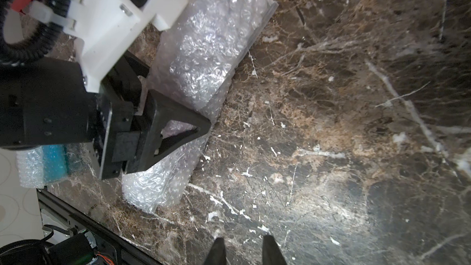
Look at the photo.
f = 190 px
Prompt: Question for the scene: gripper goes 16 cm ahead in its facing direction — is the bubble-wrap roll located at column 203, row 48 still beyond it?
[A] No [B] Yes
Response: A

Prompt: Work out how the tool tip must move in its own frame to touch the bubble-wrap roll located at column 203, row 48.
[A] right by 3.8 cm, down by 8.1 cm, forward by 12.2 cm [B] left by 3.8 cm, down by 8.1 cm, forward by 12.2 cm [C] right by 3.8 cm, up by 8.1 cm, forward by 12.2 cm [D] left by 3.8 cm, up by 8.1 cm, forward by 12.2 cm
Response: D

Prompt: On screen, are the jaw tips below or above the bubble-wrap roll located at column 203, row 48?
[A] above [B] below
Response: B

